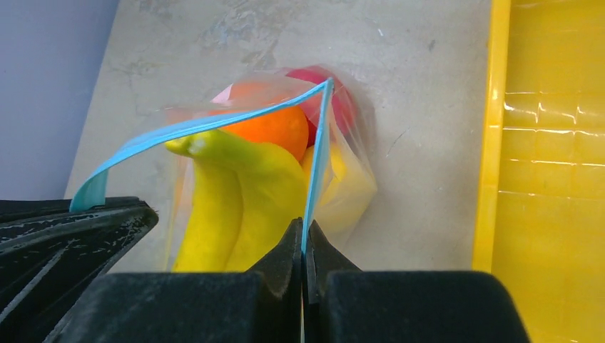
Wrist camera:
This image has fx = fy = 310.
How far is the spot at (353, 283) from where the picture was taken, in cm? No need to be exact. Depth: 3 cm.
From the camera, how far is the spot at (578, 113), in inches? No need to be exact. It's 10 in away.
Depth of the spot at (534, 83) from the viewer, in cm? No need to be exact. Roughly 26 cm.
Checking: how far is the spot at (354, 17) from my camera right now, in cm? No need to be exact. Roughly 33 cm.
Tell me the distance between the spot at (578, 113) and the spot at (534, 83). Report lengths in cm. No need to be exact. They're about 4 cm apart.
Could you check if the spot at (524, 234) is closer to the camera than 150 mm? No
